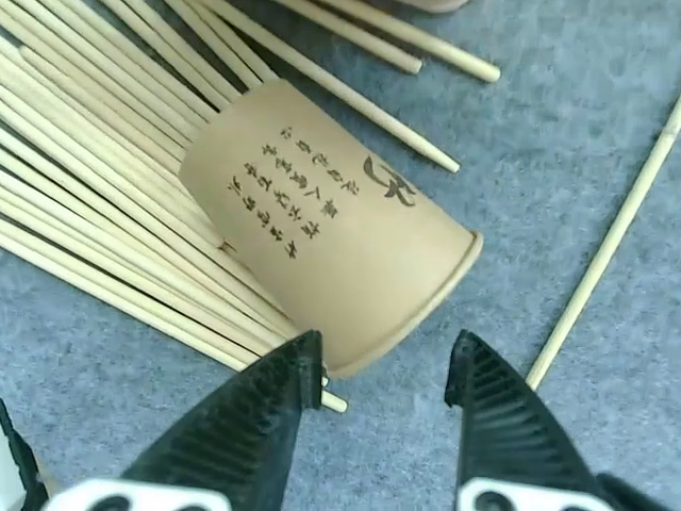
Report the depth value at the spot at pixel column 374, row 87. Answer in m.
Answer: 0.199 m.
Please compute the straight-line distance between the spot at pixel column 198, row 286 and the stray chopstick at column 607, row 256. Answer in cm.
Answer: 17.7 cm.
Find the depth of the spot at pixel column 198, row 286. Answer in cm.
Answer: 21.4 cm.
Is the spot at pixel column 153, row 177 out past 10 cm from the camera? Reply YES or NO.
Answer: YES.
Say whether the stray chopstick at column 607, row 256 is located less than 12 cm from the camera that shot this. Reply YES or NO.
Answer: NO.
